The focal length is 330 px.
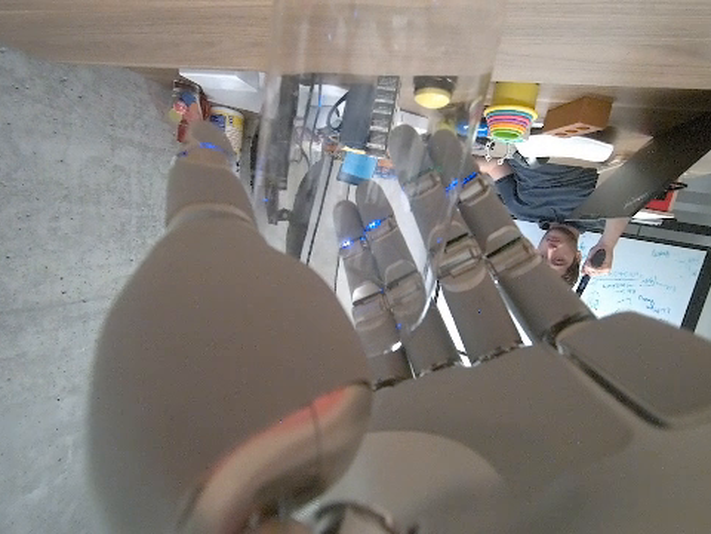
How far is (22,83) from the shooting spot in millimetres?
694

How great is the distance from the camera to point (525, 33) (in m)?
0.326

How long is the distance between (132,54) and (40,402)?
2.623 ft

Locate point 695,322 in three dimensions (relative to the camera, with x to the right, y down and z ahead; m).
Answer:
(1.627, 0.248, 1.558)

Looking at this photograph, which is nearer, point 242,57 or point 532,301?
point 532,301

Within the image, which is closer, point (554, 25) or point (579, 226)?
point (554, 25)

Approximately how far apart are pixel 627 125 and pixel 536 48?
1.495ft

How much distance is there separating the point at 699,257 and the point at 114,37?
2.257 meters

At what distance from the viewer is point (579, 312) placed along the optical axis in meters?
0.091

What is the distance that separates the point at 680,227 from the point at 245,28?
2.072 meters

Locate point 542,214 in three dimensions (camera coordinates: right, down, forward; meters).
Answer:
(0.835, -0.212, 1.472)

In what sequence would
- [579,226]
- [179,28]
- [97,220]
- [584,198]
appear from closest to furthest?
[179,28] → [97,220] → [584,198] → [579,226]

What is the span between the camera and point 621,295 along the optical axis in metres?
1.660

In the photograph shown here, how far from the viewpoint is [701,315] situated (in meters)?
1.613

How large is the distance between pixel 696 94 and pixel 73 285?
129.2 centimetres

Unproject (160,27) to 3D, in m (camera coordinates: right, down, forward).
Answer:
(-0.261, -0.294, 0.456)

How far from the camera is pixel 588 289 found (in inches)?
67.50

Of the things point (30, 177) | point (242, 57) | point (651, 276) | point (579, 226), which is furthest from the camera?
point (651, 276)

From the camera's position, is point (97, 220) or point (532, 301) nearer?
point (532, 301)

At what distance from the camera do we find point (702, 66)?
326 mm

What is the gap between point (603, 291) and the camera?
168.9 cm

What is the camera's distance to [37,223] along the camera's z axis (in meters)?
0.751

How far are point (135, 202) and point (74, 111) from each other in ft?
0.776
